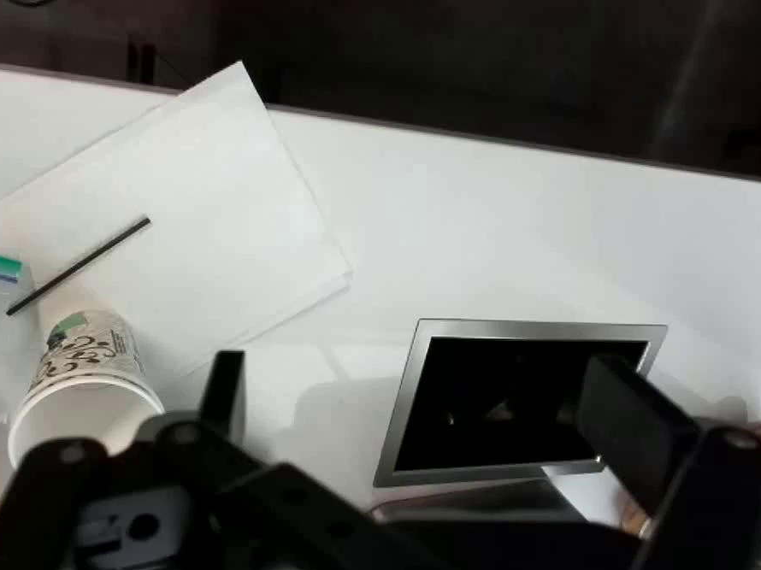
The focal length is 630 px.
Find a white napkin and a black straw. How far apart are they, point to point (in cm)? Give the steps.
White napkin: pixel (234, 261), depth ~ 47.0 cm
Black straw: pixel (139, 225), depth ~ 43.8 cm
Gap across the image ~ 6.7 cm
Depth gap = 47.0 - 43.8 = 3.2 cm
Distance = sqrt(gap across the image**2 + depth gap**2) = sqrt(6.7**2 + 3.2**2) = 7.4 cm
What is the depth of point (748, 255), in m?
0.615
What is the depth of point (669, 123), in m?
1.559
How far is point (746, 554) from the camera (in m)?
0.081
